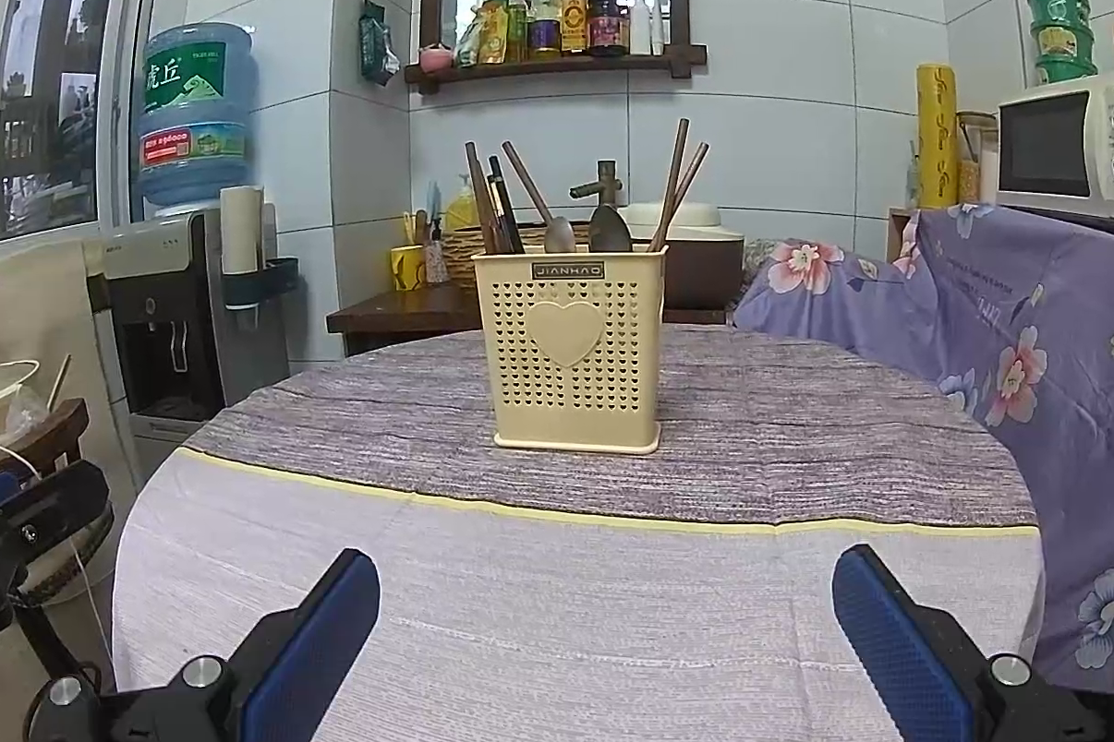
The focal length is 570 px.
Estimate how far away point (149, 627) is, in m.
0.219
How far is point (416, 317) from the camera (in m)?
1.044
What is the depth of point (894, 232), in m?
1.302
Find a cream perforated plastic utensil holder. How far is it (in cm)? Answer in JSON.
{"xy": [570, 329], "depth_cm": 41.0}
